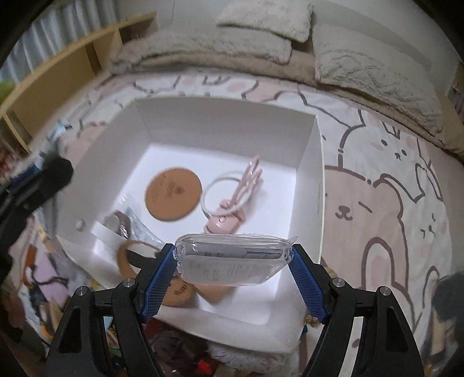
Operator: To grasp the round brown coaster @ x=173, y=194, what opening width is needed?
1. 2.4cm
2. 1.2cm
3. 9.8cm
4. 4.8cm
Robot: 3
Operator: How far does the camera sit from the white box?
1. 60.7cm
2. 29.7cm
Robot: 2
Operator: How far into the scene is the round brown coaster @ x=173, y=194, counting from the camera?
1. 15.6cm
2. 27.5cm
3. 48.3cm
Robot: 2
